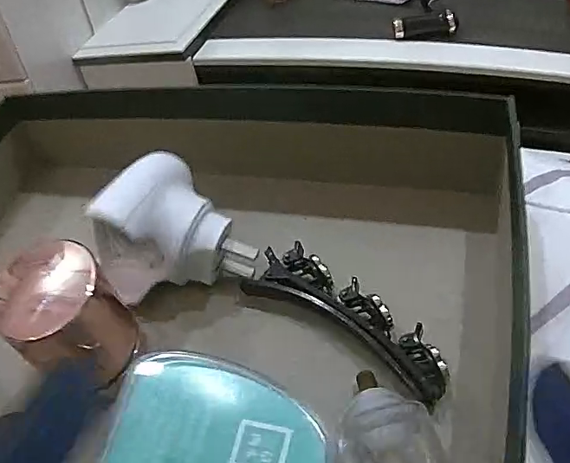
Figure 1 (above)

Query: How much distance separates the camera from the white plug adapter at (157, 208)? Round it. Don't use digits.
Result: Eight inches.
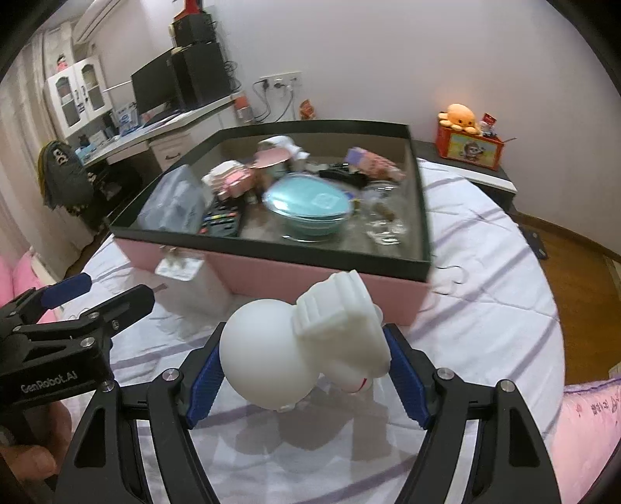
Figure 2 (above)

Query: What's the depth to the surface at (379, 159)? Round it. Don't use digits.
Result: Eight inches.
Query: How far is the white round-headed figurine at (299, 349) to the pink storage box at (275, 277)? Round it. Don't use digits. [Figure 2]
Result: Three inches.
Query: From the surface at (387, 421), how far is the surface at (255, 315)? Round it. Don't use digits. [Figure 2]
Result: Four inches.
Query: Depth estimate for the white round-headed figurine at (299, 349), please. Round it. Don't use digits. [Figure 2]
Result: Three inches.
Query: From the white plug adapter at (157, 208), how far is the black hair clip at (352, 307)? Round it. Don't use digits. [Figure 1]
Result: Three inches.
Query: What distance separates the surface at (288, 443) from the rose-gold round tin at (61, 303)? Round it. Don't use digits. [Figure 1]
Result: Four inches.
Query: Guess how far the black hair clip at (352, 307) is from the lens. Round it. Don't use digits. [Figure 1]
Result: Eight inches.
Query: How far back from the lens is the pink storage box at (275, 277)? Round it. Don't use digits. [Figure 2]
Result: Six inches.
